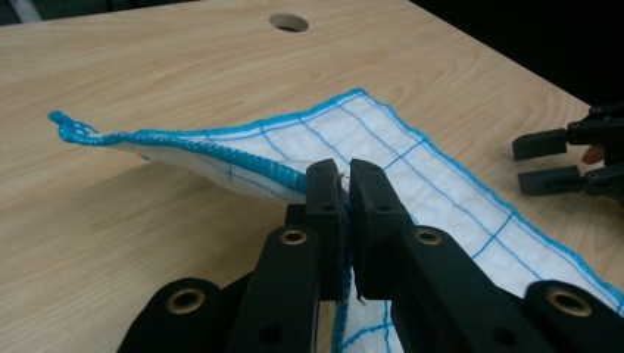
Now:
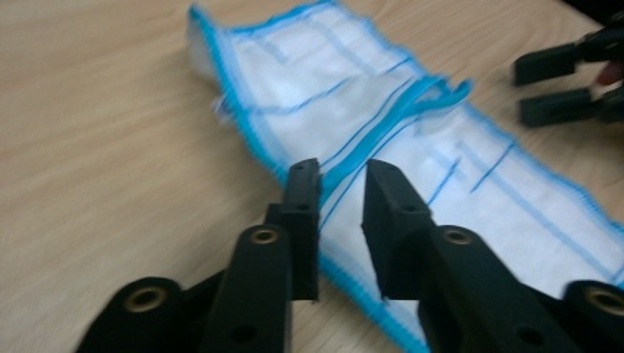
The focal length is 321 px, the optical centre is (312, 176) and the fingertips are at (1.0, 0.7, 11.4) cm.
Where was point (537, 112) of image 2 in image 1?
[534, 184]
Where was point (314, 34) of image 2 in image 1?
[348, 120]
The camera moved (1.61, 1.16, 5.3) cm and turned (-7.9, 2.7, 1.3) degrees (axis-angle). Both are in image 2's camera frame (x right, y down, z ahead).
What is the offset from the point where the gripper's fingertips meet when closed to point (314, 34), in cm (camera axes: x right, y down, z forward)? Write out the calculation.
Match in image 1: (348, 120)
Lens distortion: small
Without the rotation = (348, 120) rotated by (7.9, -2.7, -1.3) degrees = (332, 73)
Disparity in y = 73 - 34 = 39 px
Pixels from centre = 73 - 176 = -103 px
Depth = (focal length * move down - pixels from centre * move ahead) / disparity = (321 * 1.16 - (-103) * 5.3) / 39 = (372.36 - (-545.9)) / 39 = 918.26 / 39 = 23.5 cm
Right of the camera = (x - centre x) * depth / focal length = (314 - 312) * 23.5 / 321 = 0.1 cm
Down from the camera = (y - centre y) * depth / focal length = (34 - 176) * 23.5 / 321 = -10.4 cm
From the fingertips = (right, down, depth) - fingertips = (0.1, -10.4, 23.5) - (1.0, 0.7, 11.4) = (-0.9, -11.1, 12.1) cm
Between the fingers? no
